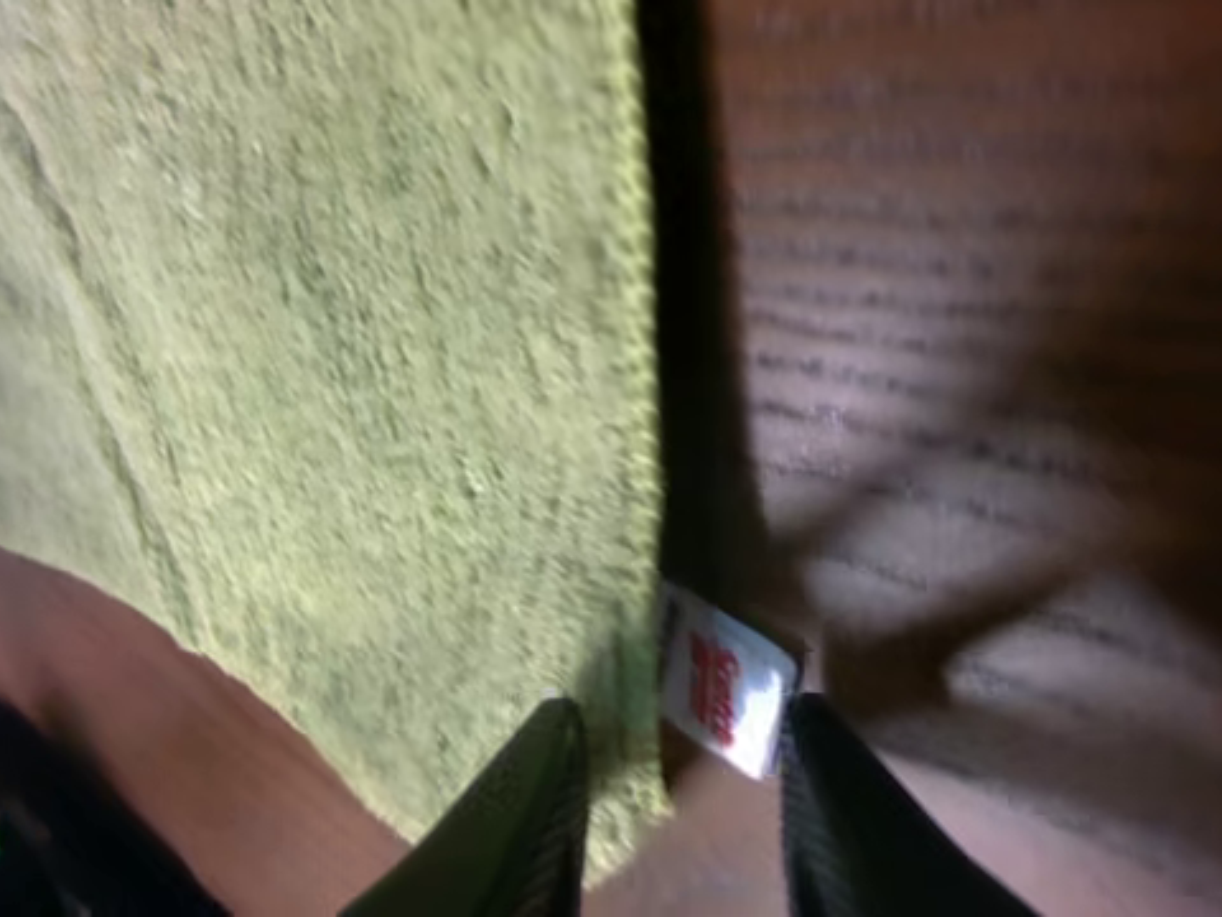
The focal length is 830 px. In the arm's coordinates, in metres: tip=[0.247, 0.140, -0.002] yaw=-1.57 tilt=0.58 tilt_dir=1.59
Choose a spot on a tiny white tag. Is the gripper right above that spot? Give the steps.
Tiny white tag: pixel (729, 673)
Spot straight below the gripper: (725, 700)
Offset right in the picture ≈ 0.000 m
Offset up in the picture ≈ 0.005 m
Picture right, in the arm's axes = (cos(yaw), sin(yaw)) = (cos(-1.57), sin(-1.57)) = (0.001, -1.000)
Picture up, in the arm's axes = (-sin(yaw), cos(yaw)) = (1.000, 0.001)
Move = offset right × picture right + offset up × picture up = 0.000 × (0.001, -1.000) + 0.005 × (1.000, 0.001) = (0.005, 0.000) m
New position = tip + move = (0.247, 0.140) + (0.005, 0.000) = (0.252, 0.140) m
Length of the move = √(0.005² + 0.000²) = 0.005 m
Lined up (within 0.02 m)? 0.005 < 0.02, so yes
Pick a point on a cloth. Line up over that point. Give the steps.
Cloth: pixel (260, 227)
Spot straight below the gripper: (725, 700)
Offset right in the picture ≈ -0.077 m
Offset up in the picture ≈ 0.051 m
Picture right, in the arm's axes = (cos(yaw), sin(yaw)) = (cos(-1.57), sin(-1.57)) = (0.001, -1.000)
Picture up, in the arm's axes = (-sin(yaw), cos(yaw)) = (1.000, 0.001)
Move = offset right × picture right + offset up × picture up = -0.077 × (0.001, -1.000) + 0.051 × (1.000, 0.001) = (0.051, 0.077) m
New position = tip + move = (0.247, 0.140) + (0.051, 0.077) = (0.298, 0.217) m
Length of the move = √(0.051² + 0.077²) = 0.092 m
Already lined up (within 0.02 m)? 0.092 ≥ 0.02, so no
